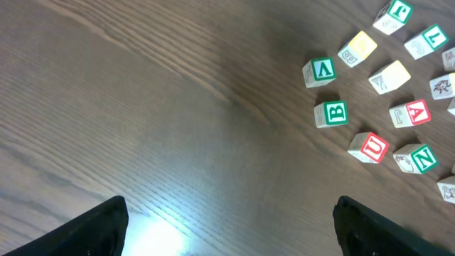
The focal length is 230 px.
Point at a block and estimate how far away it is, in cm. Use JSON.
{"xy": [360, 46], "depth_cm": 30.6}
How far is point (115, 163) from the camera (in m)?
0.301
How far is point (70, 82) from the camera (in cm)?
30.9
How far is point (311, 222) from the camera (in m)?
0.308
